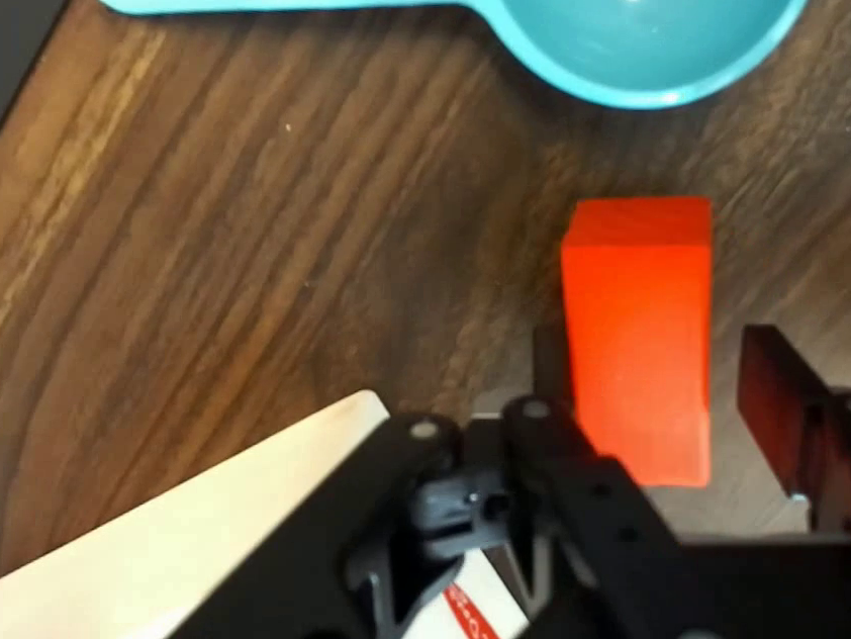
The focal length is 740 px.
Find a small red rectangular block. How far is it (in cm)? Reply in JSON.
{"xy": [638, 346], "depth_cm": 15.1}
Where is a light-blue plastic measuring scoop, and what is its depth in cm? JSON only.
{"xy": [653, 1], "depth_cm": 14.2}
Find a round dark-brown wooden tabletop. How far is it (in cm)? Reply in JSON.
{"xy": [208, 246], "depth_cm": 17.4}
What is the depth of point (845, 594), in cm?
8.7
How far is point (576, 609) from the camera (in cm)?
8.5
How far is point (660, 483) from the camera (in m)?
0.162
